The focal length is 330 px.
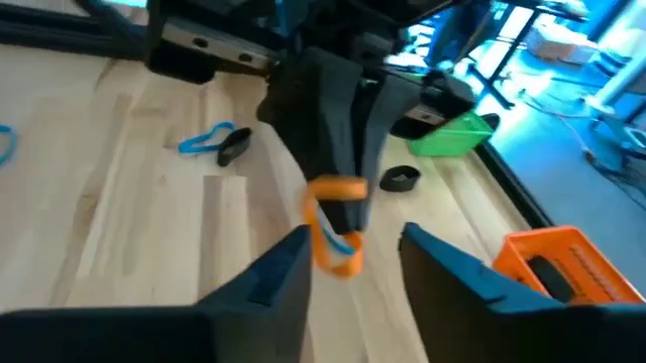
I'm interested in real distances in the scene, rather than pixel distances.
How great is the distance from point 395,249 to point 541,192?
6.755 feet

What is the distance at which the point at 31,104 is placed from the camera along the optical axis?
0.354m

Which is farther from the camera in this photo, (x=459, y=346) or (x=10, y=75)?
(x=10, y=75)

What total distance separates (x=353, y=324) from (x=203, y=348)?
0.268m

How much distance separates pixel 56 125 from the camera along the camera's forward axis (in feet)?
1.123

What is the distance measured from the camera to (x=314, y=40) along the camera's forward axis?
0.506 feet

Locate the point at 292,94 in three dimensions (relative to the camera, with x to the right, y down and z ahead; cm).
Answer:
(-1.8, -4.1, 15.6)

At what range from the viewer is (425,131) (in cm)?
23.5

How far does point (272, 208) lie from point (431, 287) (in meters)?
0.275

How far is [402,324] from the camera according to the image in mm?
290

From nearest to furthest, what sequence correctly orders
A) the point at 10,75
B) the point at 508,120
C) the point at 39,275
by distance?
the point at 39,275
the point at 10,75
the point at 508,120

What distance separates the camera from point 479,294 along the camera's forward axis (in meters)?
0.061

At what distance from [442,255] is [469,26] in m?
2.801

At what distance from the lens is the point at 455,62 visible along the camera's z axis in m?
2.635

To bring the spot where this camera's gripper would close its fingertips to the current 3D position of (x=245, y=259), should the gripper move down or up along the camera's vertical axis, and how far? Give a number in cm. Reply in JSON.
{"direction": "down", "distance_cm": 5.2}

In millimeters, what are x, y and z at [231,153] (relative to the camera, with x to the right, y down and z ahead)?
(-108, -30, 362)

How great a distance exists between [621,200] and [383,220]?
2.610 meters

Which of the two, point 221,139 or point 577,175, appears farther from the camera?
point 577,175

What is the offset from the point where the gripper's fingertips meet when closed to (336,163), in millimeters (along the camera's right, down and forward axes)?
(-7, -26, 37)

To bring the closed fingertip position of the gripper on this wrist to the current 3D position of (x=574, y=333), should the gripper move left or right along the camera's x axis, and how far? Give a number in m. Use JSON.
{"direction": "right", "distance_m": 0.020}

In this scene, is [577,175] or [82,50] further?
[577,175]

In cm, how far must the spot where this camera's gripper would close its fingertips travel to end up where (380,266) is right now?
23.1

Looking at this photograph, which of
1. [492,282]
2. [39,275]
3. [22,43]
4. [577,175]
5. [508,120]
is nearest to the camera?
[492,282]

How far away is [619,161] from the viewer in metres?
2.510

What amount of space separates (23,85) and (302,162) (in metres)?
0.407

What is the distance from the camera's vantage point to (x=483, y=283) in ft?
0.216

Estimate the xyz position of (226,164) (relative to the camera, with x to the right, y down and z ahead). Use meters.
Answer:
(-0.114, -0.018, 0.364)
